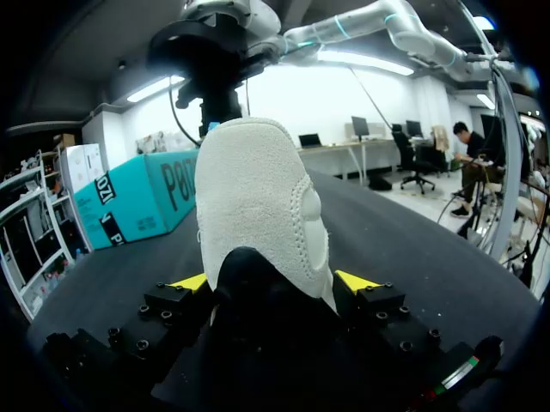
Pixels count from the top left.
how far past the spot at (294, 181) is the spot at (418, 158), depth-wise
2.3 m
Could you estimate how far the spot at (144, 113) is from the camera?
2.5 m
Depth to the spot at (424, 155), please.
2.3 m
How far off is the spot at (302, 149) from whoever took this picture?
2.6 m
